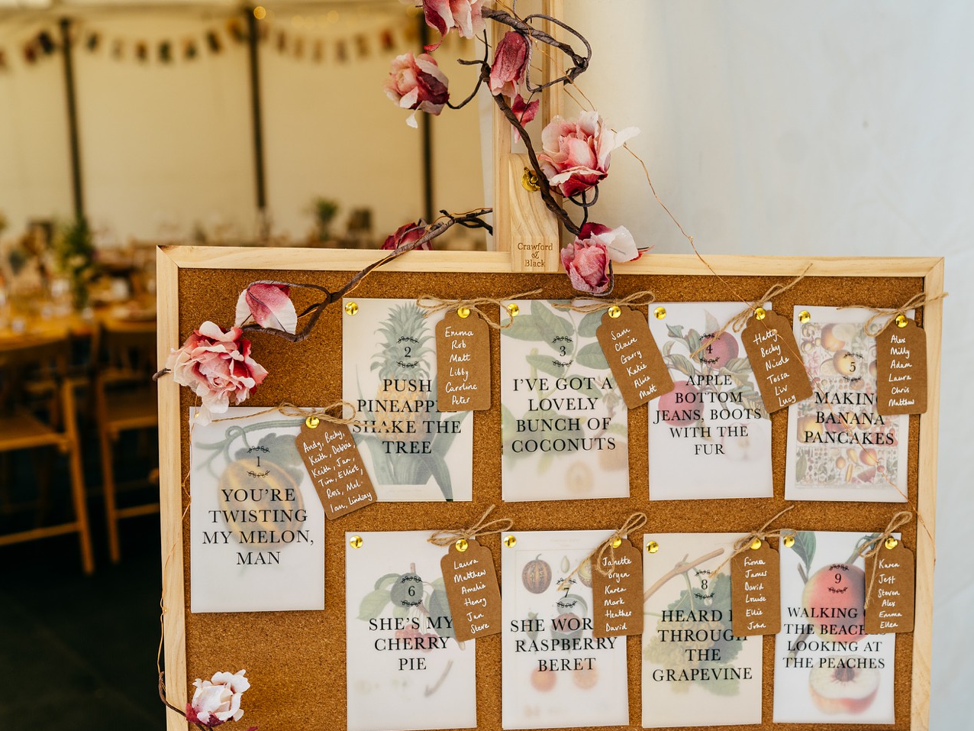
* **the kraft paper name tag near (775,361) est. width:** 4.1cm
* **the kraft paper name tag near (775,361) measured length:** 8.3cm
